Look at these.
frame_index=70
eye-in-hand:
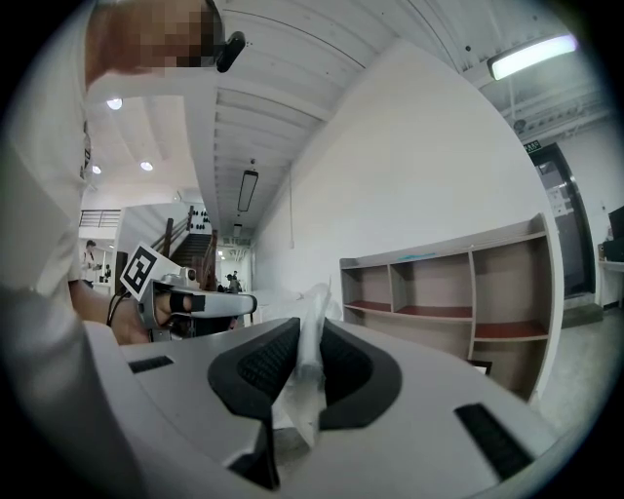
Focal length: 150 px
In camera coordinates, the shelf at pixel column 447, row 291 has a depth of 0.45 m.
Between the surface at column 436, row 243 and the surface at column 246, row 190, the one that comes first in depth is the surface at column 436, row 243.
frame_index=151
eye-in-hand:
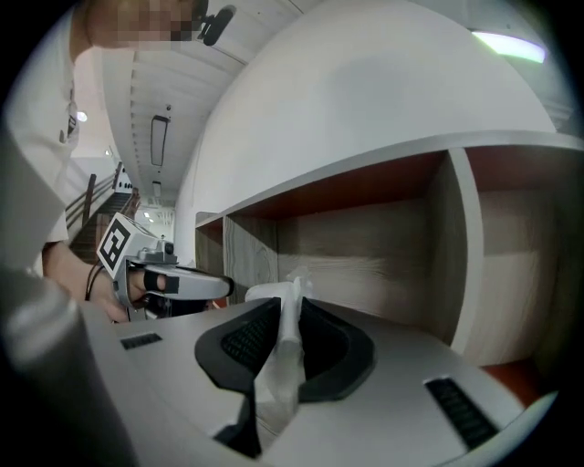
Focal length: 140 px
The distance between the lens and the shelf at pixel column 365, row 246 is 0.21 m.
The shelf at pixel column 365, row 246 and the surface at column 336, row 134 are 0.23 m apart.
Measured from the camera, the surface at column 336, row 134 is 0.24 m away.
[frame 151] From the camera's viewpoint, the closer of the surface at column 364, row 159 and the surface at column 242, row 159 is the surface at column 364, row 159.
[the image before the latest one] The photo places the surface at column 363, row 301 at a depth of 0.80 m.
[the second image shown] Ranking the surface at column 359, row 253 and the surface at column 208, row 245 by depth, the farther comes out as the surface at column 208, row 245.
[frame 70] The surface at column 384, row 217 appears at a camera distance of 0.75 m.
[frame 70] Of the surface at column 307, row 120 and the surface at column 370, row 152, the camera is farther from the surface at column 307, row 120.
